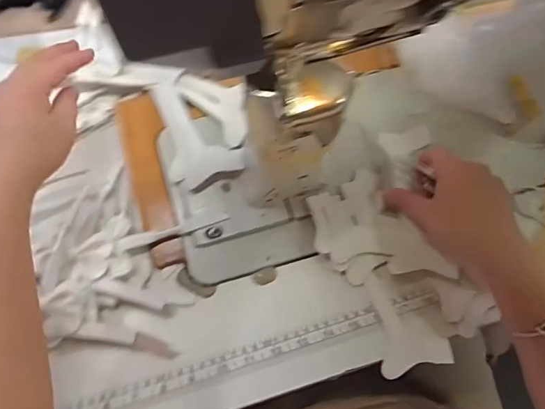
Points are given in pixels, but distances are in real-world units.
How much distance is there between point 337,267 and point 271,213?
84 millimetres

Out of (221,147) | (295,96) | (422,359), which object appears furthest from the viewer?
(221,147)

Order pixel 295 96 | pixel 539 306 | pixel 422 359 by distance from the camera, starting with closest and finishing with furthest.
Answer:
pixel 295 96 → pixel 539 306 → pixel 422 359

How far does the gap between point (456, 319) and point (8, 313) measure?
0.372 metres

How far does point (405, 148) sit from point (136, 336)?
32.7 cm

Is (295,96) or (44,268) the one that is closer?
(295,96)

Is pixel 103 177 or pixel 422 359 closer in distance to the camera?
pixel 422 359

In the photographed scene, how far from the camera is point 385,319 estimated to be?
43.4 centimetres

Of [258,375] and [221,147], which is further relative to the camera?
[221,147]

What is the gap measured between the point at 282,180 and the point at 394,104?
0.584 feet

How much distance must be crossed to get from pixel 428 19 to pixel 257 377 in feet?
1.122

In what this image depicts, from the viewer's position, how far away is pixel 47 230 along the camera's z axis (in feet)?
1.467

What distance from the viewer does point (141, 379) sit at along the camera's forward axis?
418mm

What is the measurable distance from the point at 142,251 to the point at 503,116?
15.50 inches

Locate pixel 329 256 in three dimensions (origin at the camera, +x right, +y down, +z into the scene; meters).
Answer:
(0.055, 0.051, 0.447)

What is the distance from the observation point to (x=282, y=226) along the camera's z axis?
0.466m

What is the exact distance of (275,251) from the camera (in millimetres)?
461

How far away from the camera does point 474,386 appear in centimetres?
60.8

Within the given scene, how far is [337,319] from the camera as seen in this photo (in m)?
0.438

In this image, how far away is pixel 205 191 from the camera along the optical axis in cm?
46.8

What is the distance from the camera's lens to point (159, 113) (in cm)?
49.8

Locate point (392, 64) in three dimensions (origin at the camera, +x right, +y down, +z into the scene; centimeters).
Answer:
(13.6, -15.9, 52.1)

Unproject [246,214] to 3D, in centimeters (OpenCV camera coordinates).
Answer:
(-2.6, 1.0, 46.6)
